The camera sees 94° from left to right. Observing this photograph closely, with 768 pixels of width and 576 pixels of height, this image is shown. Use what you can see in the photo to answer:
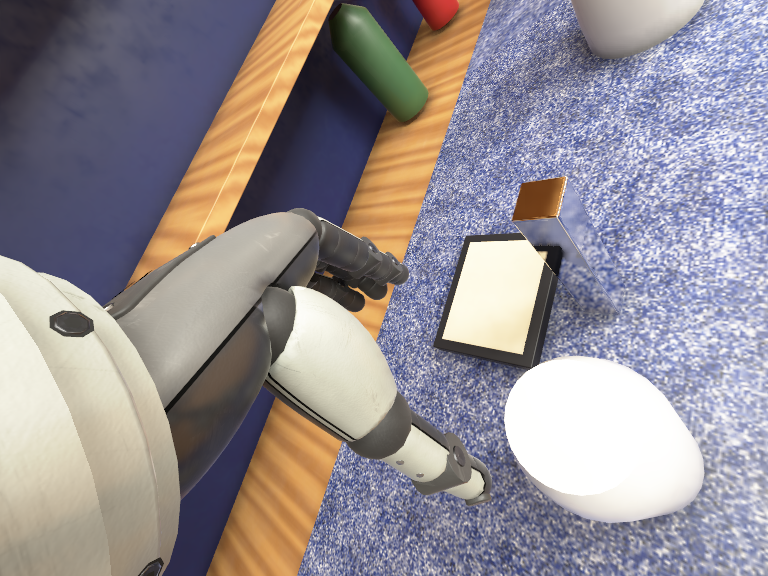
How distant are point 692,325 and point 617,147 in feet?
0.920

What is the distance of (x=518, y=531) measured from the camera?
1.373ft

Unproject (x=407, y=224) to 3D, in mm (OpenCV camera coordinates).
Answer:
(52, -141, 803)

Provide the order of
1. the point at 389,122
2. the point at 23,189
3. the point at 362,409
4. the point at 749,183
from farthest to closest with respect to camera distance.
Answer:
the point at 389,122 > the point at 23,189 > the point at 749,183 > the point at 362,409

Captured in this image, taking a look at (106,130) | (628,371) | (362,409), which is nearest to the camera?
(362,409)

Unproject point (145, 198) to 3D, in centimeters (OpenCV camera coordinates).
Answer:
(-44.0, -16.5, 66.5)

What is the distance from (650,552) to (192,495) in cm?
79.3

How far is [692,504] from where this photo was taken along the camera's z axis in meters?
0.336

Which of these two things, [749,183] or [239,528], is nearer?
[749,183]

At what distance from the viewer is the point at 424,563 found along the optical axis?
1.552 ft

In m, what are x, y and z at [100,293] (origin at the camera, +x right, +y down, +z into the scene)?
(-0.493, 0.010, 0.627)

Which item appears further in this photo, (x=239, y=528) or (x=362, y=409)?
(x=239, y=528)

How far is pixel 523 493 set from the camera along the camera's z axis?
43.0cm

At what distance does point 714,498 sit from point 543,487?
0.234 metres

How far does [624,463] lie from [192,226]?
0.543m

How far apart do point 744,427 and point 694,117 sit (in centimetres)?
38.4

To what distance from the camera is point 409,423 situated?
0.093 m

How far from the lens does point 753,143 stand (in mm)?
417

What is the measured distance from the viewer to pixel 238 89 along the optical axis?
691mm

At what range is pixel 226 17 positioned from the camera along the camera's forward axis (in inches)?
29.30

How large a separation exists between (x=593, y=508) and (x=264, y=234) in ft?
0.804

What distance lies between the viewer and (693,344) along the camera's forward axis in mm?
381

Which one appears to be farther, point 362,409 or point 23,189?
point 23,189
